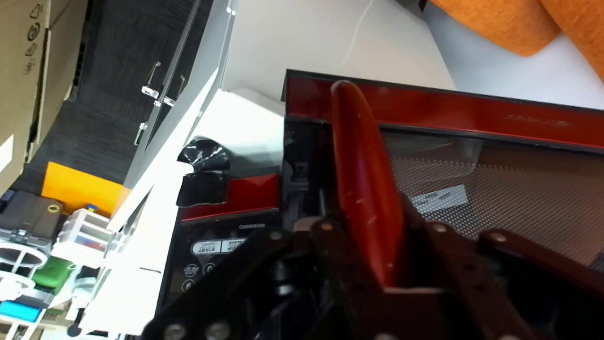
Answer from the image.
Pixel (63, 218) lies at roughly 205.4 cm from the camera.
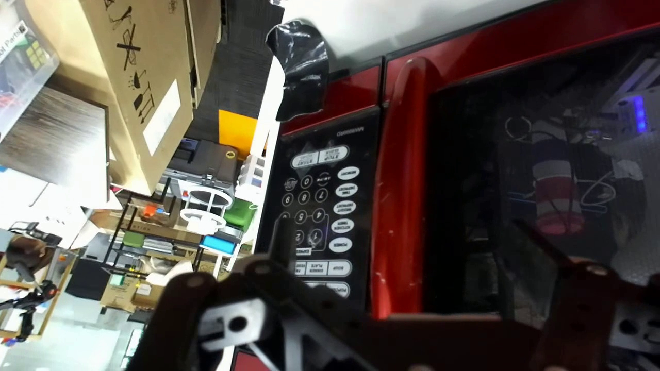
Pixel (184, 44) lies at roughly 107.0 cm from the camera.
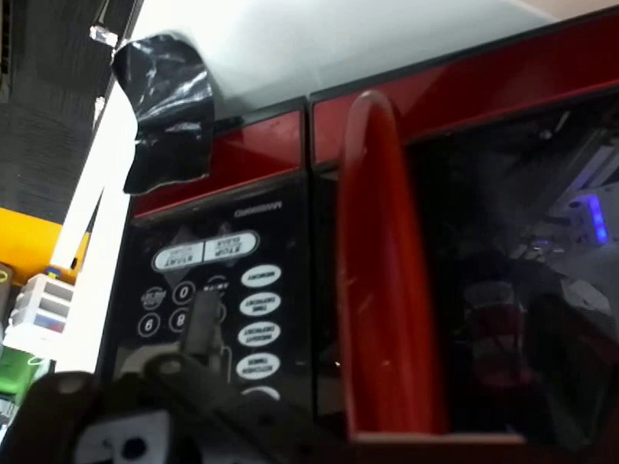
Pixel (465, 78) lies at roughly 23.1 cm from the camera.
